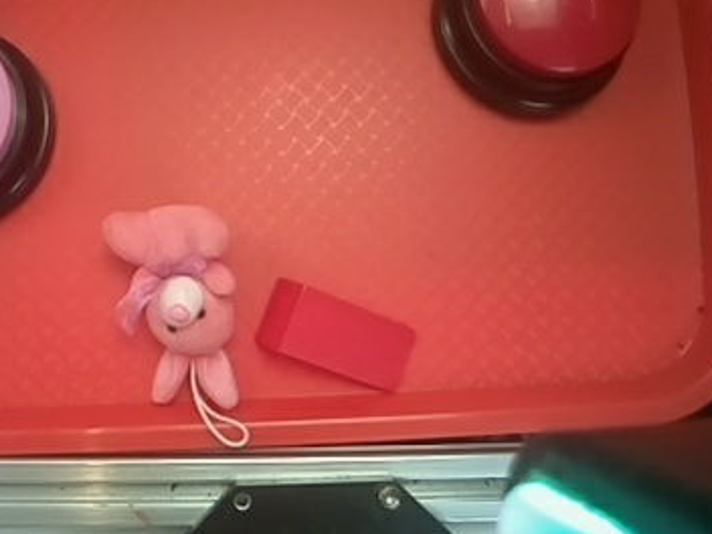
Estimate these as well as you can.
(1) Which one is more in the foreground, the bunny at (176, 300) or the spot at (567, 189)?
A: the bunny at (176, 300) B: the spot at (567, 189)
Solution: A
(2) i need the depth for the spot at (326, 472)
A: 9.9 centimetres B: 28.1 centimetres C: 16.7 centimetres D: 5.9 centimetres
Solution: B
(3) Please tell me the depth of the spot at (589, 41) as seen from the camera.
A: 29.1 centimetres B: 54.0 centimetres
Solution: A
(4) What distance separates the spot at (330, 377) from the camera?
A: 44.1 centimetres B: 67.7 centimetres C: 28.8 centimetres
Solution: C
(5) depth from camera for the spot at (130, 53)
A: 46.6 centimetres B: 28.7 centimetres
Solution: B
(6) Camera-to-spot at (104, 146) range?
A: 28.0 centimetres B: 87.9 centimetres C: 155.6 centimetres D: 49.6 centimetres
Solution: A
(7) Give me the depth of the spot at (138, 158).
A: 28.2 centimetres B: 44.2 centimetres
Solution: A
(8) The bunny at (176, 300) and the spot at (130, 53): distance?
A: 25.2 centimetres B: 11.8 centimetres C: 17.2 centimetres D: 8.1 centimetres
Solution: B
